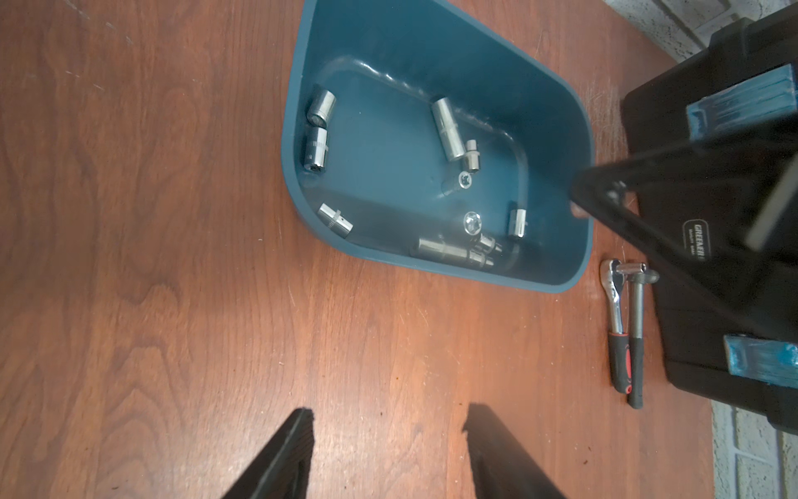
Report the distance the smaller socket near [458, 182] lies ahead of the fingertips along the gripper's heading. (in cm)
17.3 centimeters
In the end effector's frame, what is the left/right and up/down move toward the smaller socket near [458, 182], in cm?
Right 5.4 centimeters, up 3.1 centimeters
